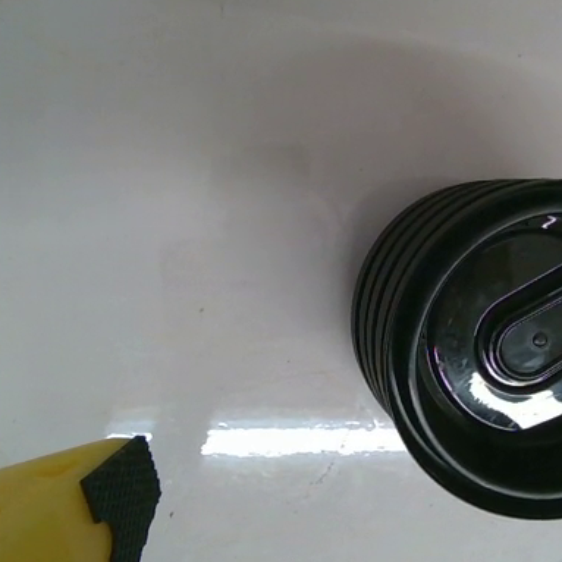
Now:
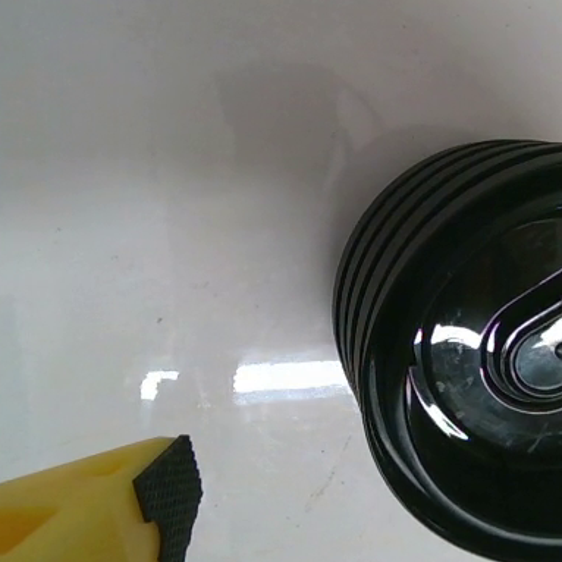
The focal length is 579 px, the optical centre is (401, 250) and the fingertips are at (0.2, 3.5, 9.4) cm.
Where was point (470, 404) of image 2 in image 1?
[463, 383]
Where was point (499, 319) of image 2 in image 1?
[489, 313]
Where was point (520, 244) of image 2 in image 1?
[507, 254]
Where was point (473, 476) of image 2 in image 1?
[470, 444]
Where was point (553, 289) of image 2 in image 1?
[532, 292]
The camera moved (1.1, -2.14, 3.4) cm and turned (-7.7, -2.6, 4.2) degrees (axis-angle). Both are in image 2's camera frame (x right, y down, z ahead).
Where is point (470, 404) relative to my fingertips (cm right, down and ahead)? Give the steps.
In image 1: (463, 383)
Lens distortion: small
With the camera's turn undone = (463, 383) rotated by (7.7, 2.6, -4.2) degrees = (495, 298)
Disparity in y = 298 - 404 = -106 px
Pixels from centre = 298 - 250 = 48 px
Depth = (focal length * move down - pixels from centre * move ahead) / disparity = (579 * (-2.14) - 48 * 3.4) / (-106) = (-1239.06 - 163.2) / (-106) = -1402.26 / (-106) = 13.2 cm
Right of the camera = (x - centre x) * depth / focal length = (470 - 401) * 13.2 / 579 = 1.6 cm
Down from the camera = (y - centre y) * depth / focal length = (404 - 250) * 13.2 / 579 = 3.5 cm
From the fingertips = (right, down, depth) - fingertips = (1.6, 3.5, 13.2) - (0.2, 3.5, 9.4) = (1.4, 0.0, 3.8) cm
Would the fingertips close on that exact spot? no
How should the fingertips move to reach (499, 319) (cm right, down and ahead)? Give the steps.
In image 1: (489, 313)
Lens distortion: small
With the camera's turn undone = (489, 313) rotated by (7.7, 2.6, -4.2) degrees = (517, 228)
Disparity in y = 228 - 319 = -91 px
Pixels from centre = 228 - 250 = -22 px
Depth = (focal length * move down - pixels from centre * move ahead) / disparity = (579 * (-2.14) - (-22) * 3.4) / (-91) = (-1239.06 - (-74.8)) / (-91) = -1164.26 / (-91) = 12.8 cm
Right of the camera = (x - centre x) * depth / focal length = (499 - 401) * 12.8 / 579 = 2.2 cm
Down from the camera = (y - centre y) * depth / focal length = (319 - 250) * 12.8 / 579 = 1.5 cm
From the fingertips = (right, down, depth) - fingertips = (2.2, 1.5, 12.8) - (0.2, 3.5, 9.4) = (2.0, -2.0, 3.4) cm
Would the fingertips close on that exact spot? no
